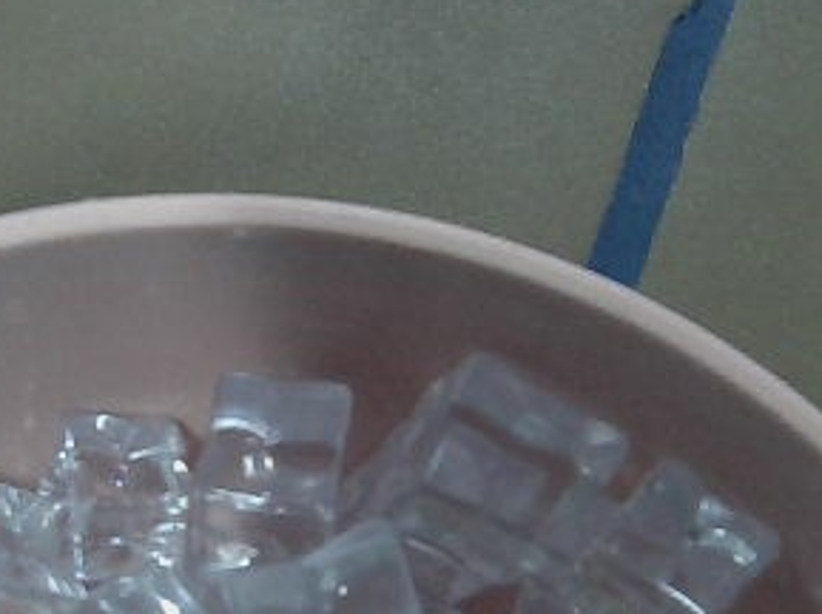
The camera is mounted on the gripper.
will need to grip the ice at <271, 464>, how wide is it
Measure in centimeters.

2.0 centimeters.

